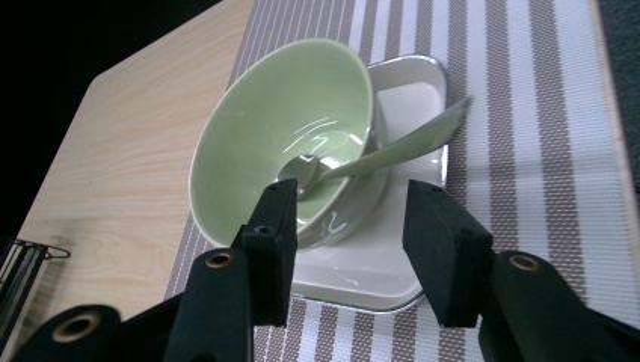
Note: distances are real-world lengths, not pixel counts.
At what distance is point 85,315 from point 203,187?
144 millimetres

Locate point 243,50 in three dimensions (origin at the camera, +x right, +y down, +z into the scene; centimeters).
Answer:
(-8.5, -14.6, 36.5)

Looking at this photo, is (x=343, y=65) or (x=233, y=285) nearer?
(x=233, y=285)

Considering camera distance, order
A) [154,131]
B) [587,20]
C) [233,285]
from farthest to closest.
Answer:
[154,131] > [587,20] > [233,285]

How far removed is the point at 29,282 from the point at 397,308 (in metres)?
0.45

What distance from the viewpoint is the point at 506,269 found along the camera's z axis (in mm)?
65

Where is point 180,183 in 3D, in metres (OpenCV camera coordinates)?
(-0.143, 0.003, 0.336)

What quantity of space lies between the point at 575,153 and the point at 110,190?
481 millimetres

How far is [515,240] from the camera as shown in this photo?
0.15 meters

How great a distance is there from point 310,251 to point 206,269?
14.8 cm

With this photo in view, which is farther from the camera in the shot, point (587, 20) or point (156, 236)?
point (156, 236)

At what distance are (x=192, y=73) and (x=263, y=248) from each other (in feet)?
1.35

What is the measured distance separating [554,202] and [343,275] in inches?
4.37

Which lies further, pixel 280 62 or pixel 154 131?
pixel 154 131

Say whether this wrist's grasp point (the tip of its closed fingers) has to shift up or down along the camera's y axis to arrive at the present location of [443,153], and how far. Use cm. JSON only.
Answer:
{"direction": "up", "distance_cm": 2.2}

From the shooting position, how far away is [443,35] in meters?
0.22

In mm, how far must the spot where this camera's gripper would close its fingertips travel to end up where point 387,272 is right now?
82

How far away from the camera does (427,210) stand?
0.09 meters

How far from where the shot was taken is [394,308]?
158mm

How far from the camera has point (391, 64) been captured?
0.683 ft

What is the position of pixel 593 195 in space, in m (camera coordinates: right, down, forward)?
(0.117, 0.006, 0.139)

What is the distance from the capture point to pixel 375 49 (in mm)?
249

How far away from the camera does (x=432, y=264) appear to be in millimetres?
84

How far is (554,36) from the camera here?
6.85 inches

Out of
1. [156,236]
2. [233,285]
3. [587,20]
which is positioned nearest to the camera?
[233,285]

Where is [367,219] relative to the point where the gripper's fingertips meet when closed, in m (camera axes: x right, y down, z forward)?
(0.020, 0.016, 0.083)

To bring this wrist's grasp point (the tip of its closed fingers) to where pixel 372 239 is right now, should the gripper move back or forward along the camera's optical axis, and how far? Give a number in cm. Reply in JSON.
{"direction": "forward", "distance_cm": 7.7}
